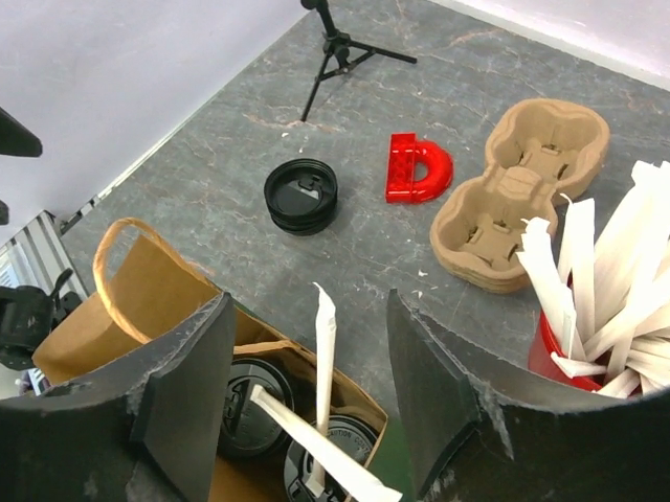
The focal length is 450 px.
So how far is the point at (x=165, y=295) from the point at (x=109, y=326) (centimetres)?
4.4 centimetres
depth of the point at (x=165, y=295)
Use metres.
0.329 metres
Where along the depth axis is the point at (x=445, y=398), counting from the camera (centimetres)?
9.0 centimetres
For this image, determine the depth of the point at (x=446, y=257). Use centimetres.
44.3 centimetres
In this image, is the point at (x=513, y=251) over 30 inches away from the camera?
Nope
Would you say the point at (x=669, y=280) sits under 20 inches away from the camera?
Yep
